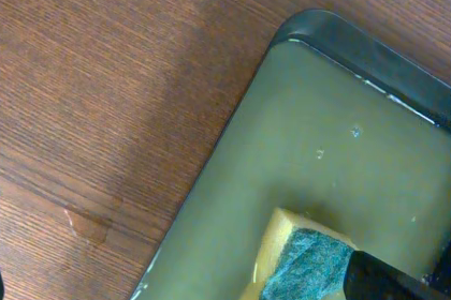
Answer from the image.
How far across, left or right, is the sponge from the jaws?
right by 0.076 m
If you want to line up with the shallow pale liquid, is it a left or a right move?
right
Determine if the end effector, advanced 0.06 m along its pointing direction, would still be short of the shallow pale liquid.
yes
